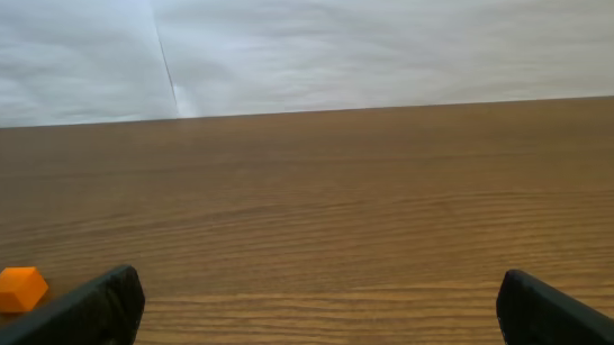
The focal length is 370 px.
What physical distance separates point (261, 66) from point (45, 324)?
567 millimetres

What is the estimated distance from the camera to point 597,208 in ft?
1.239

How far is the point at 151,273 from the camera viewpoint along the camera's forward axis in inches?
13.53

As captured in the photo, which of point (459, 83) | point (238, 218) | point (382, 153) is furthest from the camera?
point (459, 83)

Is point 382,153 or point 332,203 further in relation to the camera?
point 382,153

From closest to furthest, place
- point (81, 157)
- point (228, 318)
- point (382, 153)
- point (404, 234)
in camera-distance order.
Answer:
point (228, 318), point (404, 234), point (382, 153), point (81, 157)

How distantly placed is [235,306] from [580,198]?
381 mm

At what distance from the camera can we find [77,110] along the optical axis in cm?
64.5

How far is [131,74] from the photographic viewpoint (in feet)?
2.000

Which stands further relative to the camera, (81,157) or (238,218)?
(81,157)

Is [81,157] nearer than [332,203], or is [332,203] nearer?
[332,203]

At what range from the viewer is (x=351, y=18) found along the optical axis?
561 mm

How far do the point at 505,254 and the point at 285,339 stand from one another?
21.3 cm

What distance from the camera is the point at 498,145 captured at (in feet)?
1.650

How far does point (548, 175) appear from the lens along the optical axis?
433 millimetres

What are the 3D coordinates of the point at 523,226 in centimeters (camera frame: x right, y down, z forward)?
(21.8, 5.4, 36.2)

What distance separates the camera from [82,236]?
39.5cm

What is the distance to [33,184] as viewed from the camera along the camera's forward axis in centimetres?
48.9

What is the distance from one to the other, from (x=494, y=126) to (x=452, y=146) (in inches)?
3.99

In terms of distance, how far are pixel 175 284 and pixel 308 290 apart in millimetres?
119

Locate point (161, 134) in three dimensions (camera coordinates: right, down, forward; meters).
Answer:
(-0.234, -0.061, 0.600)

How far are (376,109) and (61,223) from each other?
0.479 metres

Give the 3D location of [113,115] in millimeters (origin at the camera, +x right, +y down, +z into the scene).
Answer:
(-336, -100, 648)
